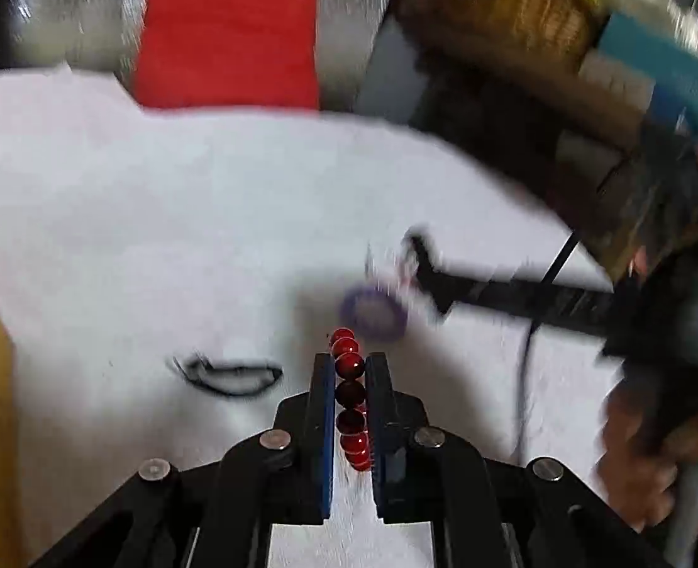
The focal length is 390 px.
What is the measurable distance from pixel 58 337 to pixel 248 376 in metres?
0.146

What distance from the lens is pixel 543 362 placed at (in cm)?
33.7

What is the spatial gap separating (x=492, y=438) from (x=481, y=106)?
1.078 meters

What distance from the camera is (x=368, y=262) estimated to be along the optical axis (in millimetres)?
368

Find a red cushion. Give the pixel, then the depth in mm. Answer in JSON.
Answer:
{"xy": [228, 41], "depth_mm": 659}

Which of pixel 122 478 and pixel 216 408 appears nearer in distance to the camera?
pixel 122 478

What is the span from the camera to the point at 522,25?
0.575 m

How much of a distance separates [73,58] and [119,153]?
0.581 metres

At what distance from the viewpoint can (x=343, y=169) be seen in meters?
0.517

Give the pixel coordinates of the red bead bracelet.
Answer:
(349, 403)

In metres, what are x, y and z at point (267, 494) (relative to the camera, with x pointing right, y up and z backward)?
(-0.016, -0.042, -0.067)

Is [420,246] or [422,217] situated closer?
[420,246]

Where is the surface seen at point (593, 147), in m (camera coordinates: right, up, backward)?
(0.600, 0.324, -0.765)

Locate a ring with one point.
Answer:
[228,374]

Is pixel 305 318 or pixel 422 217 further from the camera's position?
pixel 422 217

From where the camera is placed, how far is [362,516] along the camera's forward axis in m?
0.198

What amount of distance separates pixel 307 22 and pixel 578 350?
0.841 meters

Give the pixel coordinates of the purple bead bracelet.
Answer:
(376,315)

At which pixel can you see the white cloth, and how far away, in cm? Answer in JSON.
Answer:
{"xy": [105, 236], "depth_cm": 30.2}

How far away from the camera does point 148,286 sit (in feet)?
0.909

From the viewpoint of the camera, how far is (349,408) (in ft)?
0.388

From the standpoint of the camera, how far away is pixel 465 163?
2.296 ft
